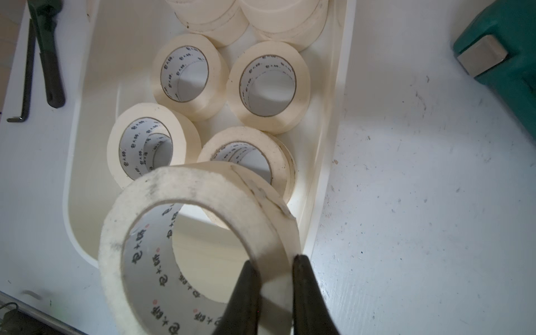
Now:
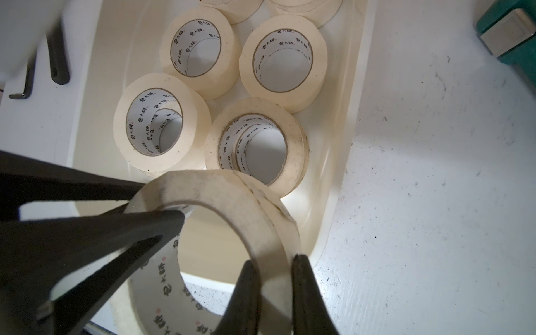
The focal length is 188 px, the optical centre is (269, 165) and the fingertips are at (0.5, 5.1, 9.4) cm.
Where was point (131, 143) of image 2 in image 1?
[124, 171]
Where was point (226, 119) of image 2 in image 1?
[213, 147]
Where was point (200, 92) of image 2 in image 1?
[190, 116]
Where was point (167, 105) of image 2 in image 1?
[158, 130]
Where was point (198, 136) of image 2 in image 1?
[188, 163]
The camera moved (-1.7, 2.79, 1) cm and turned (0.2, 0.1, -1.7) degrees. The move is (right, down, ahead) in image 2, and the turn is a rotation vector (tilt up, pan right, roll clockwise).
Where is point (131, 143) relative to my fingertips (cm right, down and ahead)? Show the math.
Match in image 1: (124, 171)
Lens distortion: small, but non-square pixels can throw off triangulation
Depth by eye: about 23.8 cm
Right of the camera: about -17.6 cm
Down from the camera: about -2.5 cm
From the fingertips = (right, down, depth) - fingertips = (-17.6, -2.5, 23.8) - (0.5, 5.1, 9.4) = (-18.1, -7.6, 14.4) cm
Between the fingers? no
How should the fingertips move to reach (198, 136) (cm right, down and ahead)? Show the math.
Match in image 1: (188, 163)
Lens distortion: small, but non-square pixels can throw off triangulation
Depth by eye: about 23.1 cm
Right of the camera: about -8.7 cm
Down from the camera: about -3.2 cm
From the fingertips = (right, down, depth) - fingertips = (-8.7, -3.2, 23.1) - (0.5, 5.1, 9.4) = (-9.2, -8.3, 13.7) cm
Between the fingers? no
